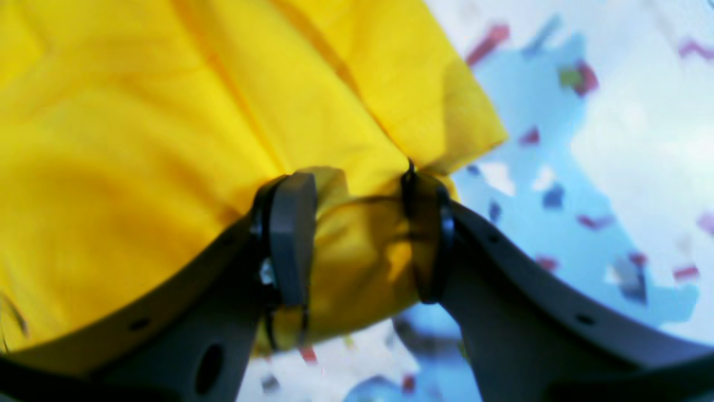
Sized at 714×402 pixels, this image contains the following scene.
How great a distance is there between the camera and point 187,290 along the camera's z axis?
64mm

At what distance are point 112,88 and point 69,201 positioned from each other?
0.047 m

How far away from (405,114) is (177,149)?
8.3cm

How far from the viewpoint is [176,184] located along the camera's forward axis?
0.368 feet

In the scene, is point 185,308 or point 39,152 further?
point 39,152

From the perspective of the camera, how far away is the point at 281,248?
0.083 m

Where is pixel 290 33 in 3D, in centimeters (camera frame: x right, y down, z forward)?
(-2.4, -6.0, 10.9)

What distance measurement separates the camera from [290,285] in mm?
88

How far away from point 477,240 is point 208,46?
0.116 m

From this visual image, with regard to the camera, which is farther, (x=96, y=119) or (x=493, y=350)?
(x=96, y=119)

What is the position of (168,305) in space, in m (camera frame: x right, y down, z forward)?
(-0.037, 0.020, 0.059)

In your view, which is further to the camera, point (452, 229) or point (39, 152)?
point (39, 152)

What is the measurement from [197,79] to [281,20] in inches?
1.42

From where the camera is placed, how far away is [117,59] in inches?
4.45

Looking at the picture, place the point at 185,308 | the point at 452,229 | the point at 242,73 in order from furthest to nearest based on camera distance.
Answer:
1. the point at 242,73
2. the point at 452,229
3. the point at 185,308

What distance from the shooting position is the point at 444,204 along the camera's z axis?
8.3cm

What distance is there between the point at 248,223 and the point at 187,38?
0.081m

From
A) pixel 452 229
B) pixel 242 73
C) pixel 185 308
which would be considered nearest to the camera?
pixel 185 308

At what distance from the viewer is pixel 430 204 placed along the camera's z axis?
0.087m

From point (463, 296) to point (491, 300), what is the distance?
12 millimetres

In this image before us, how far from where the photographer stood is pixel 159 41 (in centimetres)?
11.6

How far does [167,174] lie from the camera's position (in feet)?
0.368

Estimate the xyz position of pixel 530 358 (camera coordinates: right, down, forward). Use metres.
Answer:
(0.033, 0.031, 0.059)
